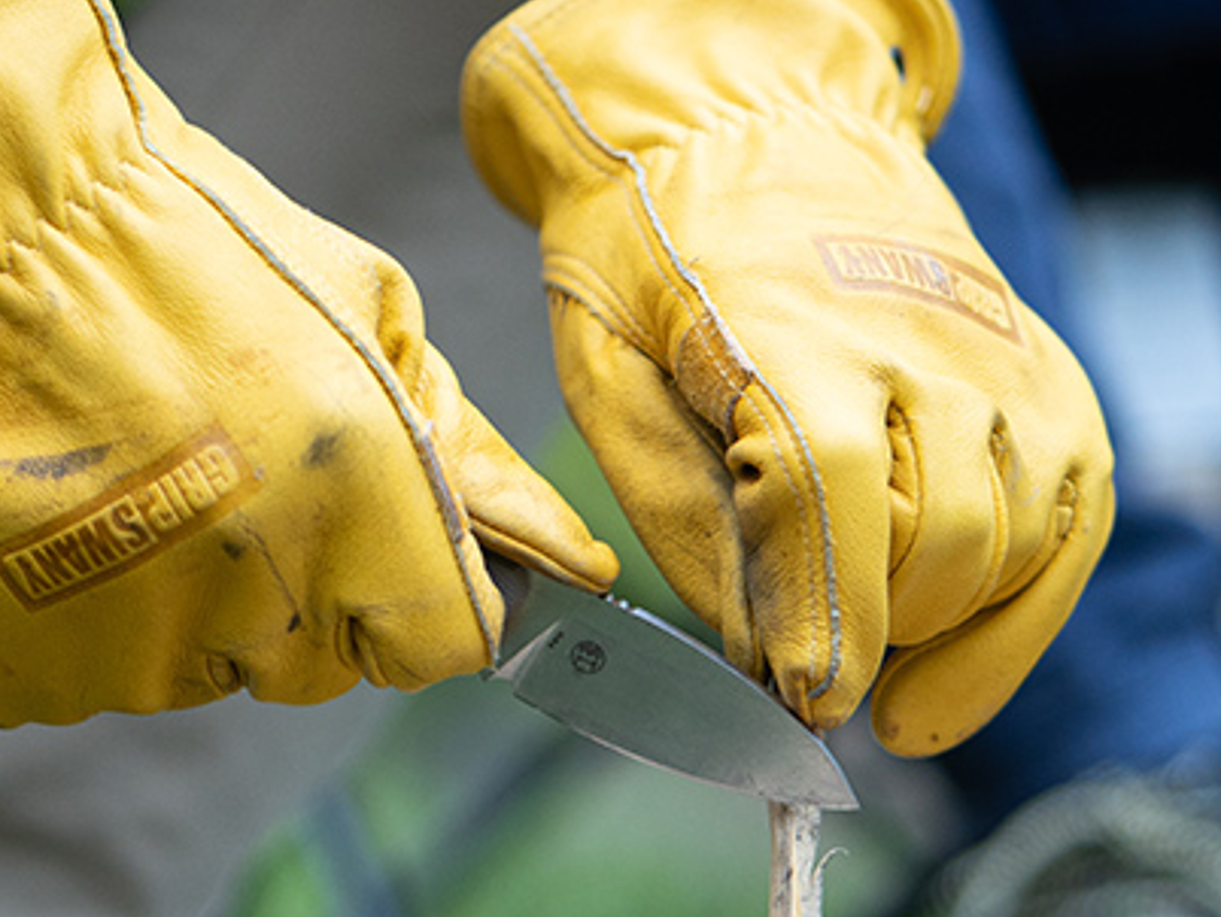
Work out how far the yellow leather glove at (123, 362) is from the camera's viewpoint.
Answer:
Roughly 67.5 centimetres.
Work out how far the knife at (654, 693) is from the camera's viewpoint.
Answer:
Roughly 71.7 centimetres.
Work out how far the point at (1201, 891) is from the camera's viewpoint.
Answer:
Roughly 113.3 centimetres.
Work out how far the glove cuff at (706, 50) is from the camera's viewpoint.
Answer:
Roughly 76.2 centimetres.
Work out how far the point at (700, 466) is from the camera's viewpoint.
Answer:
Roughly 73.4 centimetres.
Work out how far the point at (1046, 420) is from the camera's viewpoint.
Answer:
Roughly 75.3 centimetres.
